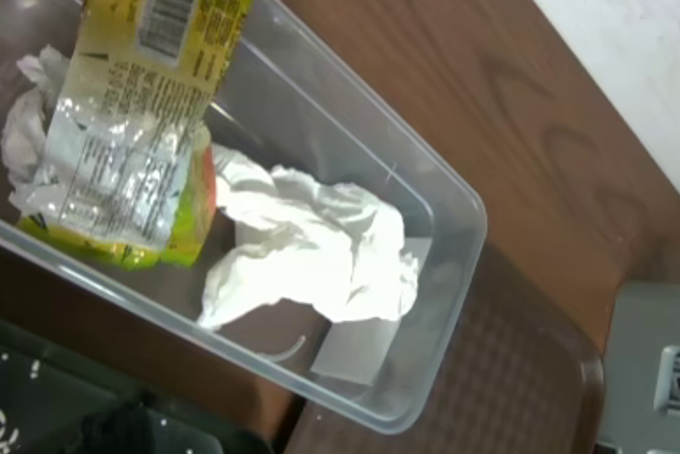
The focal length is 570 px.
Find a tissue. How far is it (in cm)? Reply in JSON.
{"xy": [319, 256], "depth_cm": 28.5}
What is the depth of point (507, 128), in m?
0.492
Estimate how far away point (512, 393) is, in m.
0.462
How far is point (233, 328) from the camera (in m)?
0.308
